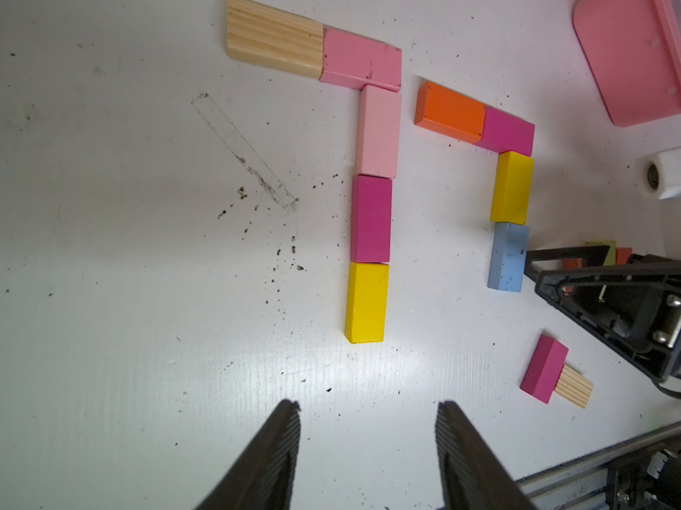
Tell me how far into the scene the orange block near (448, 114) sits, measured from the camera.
0.233 m
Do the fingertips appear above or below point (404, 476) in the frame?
Above
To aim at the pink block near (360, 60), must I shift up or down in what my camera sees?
Up
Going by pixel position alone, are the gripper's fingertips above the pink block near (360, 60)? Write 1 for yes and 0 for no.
0
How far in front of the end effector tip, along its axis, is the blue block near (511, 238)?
0.179 m
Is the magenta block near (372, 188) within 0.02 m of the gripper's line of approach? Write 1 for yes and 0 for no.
0
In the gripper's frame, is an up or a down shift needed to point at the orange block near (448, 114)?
Up
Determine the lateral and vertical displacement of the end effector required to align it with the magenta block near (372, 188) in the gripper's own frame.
Right by 0.002 m; up by 0.033 m
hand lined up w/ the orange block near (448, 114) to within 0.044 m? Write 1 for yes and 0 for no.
0
